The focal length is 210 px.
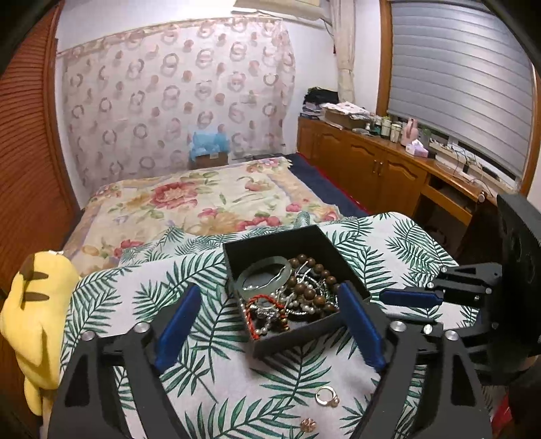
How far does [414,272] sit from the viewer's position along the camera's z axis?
27.8cm

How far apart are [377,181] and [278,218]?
95.3cm

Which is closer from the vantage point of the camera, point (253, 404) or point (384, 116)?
point (253, 404)

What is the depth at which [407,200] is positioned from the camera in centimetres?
114.0

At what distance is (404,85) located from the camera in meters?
1.20

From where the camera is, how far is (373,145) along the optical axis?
1296 mm

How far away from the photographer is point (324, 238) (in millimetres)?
258

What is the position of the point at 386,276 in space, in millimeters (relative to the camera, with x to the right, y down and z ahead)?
(177, 71, 275)

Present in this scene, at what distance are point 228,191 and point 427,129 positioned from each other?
1.51 m

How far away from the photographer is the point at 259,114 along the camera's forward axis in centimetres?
183.5

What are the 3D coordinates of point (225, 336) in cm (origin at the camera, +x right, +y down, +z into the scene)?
(-5.0, 11.8, 20.5)

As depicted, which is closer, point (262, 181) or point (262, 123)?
point (262, 181)

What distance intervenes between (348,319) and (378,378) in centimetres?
15.2

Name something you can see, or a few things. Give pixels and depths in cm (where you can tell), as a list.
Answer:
- pale green jade bangle (263, 275)
- yellow plush toy (34, 304)
- small flower-shaped stud (306, 423)
- square black open-topped box (270, 242): 26.1 cm
- red braided cord (250, 322)
- gold ring (325, 395)

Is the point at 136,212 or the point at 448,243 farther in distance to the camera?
the point at 448,243

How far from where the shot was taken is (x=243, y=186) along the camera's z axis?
1110 millimetres

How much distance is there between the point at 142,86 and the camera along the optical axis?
1231 millimetres

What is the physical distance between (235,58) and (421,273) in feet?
6.87
